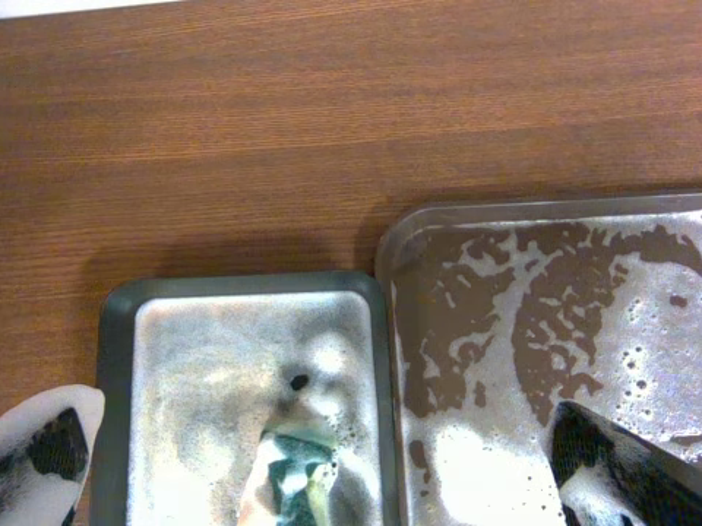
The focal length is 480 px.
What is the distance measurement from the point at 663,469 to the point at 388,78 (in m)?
0.37

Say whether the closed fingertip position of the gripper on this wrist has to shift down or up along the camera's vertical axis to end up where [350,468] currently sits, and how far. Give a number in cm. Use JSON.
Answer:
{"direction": "down", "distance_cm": 10.4}

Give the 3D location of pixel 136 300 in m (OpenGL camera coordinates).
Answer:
(-0.156, -0.027, -0.333)

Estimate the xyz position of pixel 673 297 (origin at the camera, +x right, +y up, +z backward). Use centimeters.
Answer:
(22.8, -2.4, -35.0)

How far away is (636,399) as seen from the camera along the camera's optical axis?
1.096ft

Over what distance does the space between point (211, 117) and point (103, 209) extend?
11.3cm

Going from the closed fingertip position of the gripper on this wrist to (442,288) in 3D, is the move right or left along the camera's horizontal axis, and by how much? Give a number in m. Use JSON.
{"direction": "right", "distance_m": 0.073}

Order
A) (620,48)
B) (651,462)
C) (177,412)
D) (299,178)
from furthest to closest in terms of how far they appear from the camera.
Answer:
1. (620,48)
2. (299,178)
3. (177,412)
4. (651,462)

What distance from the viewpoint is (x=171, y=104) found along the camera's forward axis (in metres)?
0.38

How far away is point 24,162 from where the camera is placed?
36.6 centimetres

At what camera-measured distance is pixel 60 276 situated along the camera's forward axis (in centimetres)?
34.6

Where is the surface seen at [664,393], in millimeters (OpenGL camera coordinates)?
(213, -89, -335)

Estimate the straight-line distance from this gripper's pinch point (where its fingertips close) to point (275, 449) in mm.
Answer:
211

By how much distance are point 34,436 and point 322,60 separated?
0.37m

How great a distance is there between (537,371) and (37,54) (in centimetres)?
47.8

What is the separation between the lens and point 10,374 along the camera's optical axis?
328 millimetres

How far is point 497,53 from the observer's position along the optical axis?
1.301 ft

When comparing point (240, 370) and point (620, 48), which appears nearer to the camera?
point (240, 370)

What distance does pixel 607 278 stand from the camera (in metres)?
0.35

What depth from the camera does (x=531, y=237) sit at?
358mm

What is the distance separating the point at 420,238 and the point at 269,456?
0.18 m

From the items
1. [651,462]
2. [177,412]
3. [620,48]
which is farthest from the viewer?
[620,48]

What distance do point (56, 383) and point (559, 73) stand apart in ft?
1.49

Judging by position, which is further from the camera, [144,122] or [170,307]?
[144,122]

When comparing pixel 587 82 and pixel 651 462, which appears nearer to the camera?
pixel 651 462

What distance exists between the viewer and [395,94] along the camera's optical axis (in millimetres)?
386

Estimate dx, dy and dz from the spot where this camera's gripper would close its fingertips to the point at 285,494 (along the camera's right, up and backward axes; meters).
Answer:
(-0.032, -0.104, -0.184)
